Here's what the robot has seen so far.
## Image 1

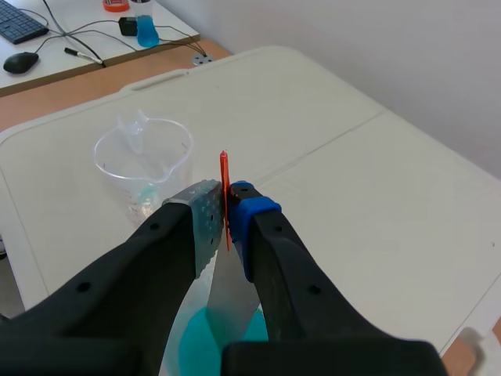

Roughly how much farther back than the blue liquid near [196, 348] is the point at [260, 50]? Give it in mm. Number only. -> 345
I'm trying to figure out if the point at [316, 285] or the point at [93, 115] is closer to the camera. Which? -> point at [316, 285]
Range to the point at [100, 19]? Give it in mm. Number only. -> 1066
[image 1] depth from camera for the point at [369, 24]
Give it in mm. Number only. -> 609
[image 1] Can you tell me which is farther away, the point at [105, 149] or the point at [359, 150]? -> point at [359, 150]
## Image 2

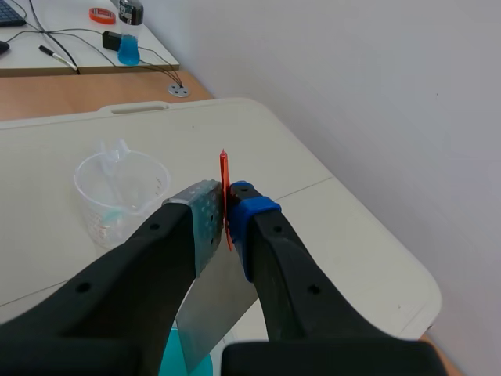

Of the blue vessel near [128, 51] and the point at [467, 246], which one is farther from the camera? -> blue vessel near [128, 51]
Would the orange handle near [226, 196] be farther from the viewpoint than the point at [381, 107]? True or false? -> false
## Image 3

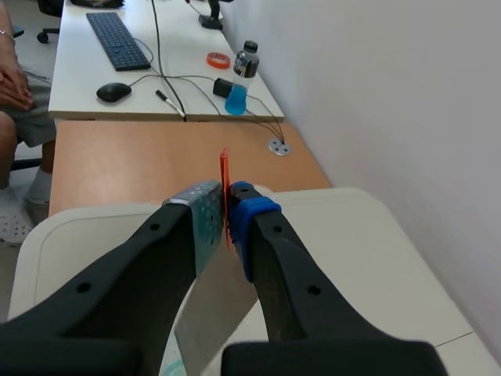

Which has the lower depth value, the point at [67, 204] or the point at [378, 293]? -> point at [378, 293]
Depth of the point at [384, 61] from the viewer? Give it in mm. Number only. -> 689
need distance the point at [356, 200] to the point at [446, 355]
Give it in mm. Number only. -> 254
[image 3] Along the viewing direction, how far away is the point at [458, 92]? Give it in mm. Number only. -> 549
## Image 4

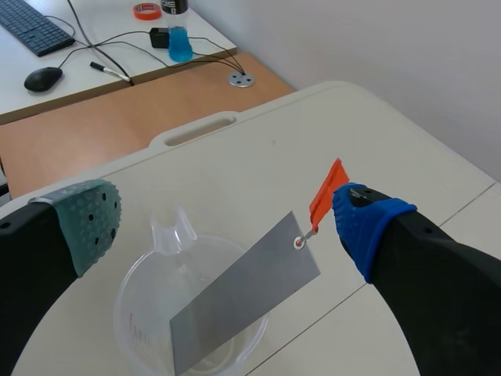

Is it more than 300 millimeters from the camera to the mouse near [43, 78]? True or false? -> true
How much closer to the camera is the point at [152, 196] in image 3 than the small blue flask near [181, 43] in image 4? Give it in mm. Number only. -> 156
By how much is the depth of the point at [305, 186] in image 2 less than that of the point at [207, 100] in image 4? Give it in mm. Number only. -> 245
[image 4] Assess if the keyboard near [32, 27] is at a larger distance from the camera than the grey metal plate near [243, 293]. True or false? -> true
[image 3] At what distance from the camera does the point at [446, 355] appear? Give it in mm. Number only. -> 388
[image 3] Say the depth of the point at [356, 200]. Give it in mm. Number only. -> 540
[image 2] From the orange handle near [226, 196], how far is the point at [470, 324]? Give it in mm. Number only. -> 721
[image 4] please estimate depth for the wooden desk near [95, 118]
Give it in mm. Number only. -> 731
